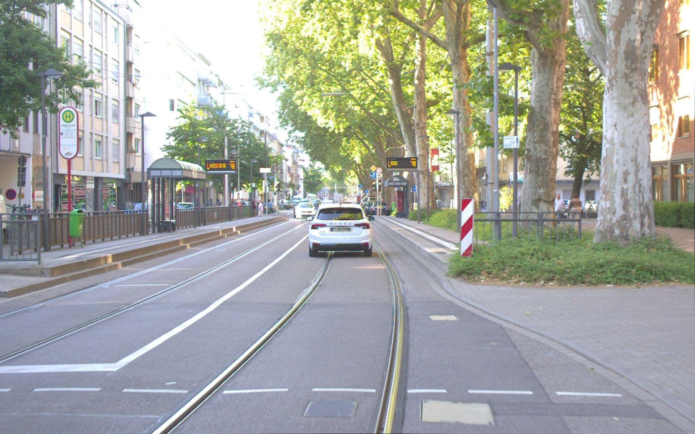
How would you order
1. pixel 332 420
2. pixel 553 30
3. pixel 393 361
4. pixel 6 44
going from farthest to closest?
pixel 6 44
pixel 553 30
pixel 393 361
pixel 332 420

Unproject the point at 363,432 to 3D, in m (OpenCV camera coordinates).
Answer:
(0.12, 1.44, 8.19)

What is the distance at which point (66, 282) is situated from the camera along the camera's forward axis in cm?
2181

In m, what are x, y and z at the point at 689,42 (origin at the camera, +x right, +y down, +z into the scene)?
(16.38, -8.05, 59.12)

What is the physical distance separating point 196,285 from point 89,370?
37.1 ft

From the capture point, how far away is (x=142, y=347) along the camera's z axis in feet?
41.9

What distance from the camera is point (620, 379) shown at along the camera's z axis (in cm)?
1089

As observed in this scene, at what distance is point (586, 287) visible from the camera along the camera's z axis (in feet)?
64.2

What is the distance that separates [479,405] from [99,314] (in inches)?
338

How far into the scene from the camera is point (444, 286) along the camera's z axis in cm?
2089

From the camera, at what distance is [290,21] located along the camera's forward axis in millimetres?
70187

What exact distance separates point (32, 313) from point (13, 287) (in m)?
2.70

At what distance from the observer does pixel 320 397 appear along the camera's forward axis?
952 cm

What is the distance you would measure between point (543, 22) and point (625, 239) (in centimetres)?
1008

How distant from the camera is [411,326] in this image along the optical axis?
14.9 m

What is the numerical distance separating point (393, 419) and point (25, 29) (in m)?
39.1

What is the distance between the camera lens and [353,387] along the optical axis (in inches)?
396

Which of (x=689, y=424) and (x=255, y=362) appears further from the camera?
(x=255, y=362)

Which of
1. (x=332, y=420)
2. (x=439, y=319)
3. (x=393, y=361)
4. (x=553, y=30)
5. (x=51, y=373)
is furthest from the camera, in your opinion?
(x=553, y=30)

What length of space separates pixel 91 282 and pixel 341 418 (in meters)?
14.6

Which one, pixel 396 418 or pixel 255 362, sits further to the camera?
pixel 255 362

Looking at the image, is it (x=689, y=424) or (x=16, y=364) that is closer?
(x=689, y=424)

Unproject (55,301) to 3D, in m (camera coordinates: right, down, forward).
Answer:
(-4.46, 1.36, 19.12)
